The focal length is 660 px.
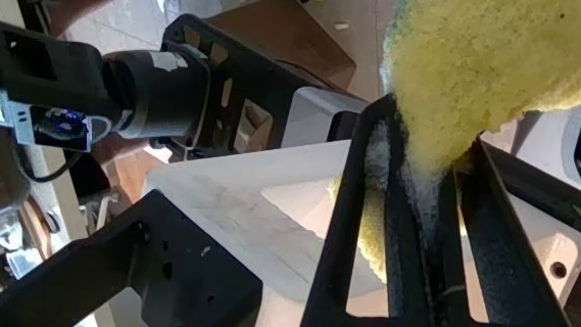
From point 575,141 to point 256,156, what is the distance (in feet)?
2.787

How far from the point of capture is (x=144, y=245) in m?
0.339

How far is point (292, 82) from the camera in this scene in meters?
0.608

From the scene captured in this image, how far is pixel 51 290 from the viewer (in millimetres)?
325

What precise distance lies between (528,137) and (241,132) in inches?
27.42

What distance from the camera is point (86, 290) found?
0.336 metres

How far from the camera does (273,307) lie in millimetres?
290

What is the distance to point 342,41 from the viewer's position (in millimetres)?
1838

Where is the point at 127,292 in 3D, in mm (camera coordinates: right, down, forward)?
(-84, 66, 352)

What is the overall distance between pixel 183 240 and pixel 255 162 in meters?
0.096

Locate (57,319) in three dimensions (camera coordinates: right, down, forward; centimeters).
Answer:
(-11.2, 7.5, 33.3)

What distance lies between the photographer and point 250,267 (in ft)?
0.985

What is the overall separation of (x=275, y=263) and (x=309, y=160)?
13.1 centimetres

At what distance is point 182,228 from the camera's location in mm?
325

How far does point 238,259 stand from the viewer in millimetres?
304

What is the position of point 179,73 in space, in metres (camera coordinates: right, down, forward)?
(-0.108, -0.090, 0.661)
